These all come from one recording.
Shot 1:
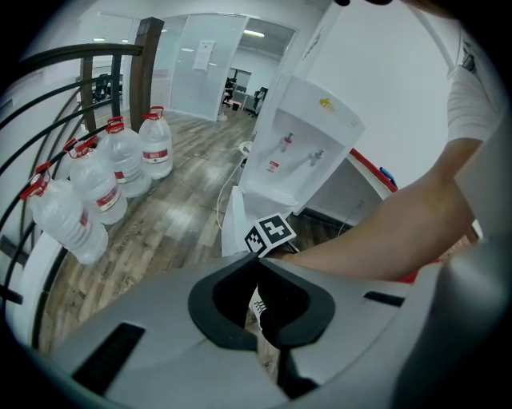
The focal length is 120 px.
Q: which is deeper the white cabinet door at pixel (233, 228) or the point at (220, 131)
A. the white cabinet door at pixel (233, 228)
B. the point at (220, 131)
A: B
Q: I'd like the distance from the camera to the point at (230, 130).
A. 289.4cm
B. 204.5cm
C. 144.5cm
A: B
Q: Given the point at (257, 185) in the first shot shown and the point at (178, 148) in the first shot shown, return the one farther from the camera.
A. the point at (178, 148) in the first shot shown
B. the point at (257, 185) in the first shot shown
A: A
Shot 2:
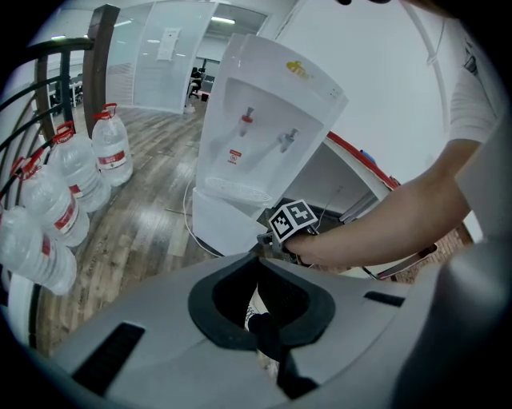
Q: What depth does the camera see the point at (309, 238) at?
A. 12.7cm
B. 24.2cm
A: B
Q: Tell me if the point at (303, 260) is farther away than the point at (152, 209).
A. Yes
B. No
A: B
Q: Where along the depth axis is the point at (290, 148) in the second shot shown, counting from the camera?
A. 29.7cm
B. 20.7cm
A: A
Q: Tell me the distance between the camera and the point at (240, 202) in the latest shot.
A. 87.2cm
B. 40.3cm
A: B
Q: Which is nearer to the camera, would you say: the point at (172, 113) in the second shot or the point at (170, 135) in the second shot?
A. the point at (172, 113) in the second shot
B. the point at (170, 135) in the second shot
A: B
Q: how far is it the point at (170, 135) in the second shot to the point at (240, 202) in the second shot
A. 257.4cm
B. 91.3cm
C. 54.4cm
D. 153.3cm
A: D
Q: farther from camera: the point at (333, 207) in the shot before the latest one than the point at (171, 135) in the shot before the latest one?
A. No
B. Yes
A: B
